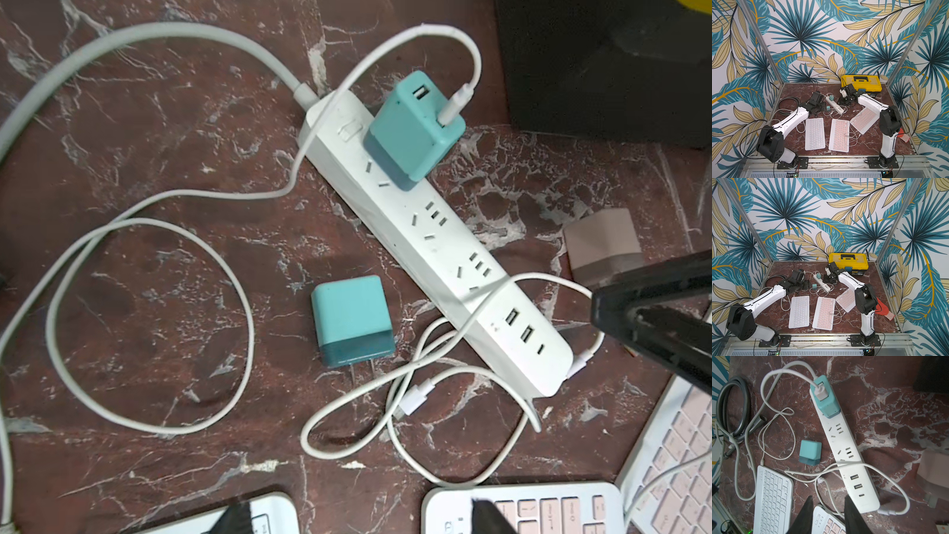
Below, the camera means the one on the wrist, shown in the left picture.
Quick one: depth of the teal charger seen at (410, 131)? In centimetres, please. 21.5
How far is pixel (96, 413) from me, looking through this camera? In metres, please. 0.202
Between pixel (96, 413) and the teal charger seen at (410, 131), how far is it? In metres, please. 0.214
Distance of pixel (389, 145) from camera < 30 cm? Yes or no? Yes.
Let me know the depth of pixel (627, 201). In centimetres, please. 33.7
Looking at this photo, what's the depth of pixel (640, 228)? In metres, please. 0.334
